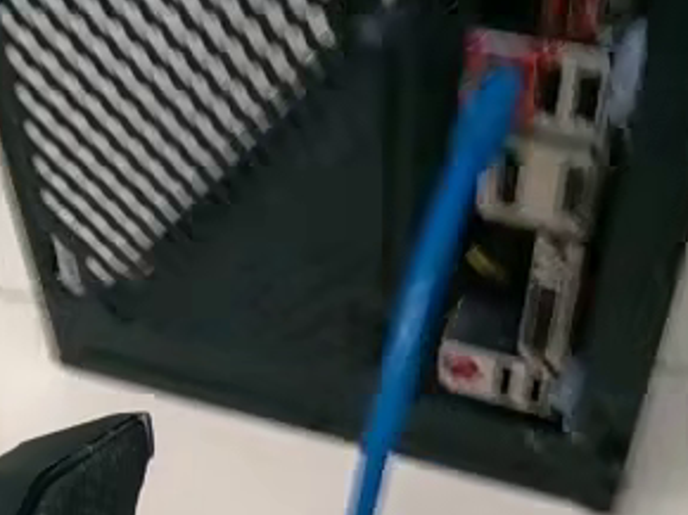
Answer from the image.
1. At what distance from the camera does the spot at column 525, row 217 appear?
22.7 cm
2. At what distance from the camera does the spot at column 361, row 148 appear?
23.2 cm
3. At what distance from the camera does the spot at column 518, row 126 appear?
21.5 cm
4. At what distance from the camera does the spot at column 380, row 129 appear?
22.7 cm
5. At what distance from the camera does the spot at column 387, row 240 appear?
24.4 cm
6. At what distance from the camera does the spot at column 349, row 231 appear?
24.7 cm
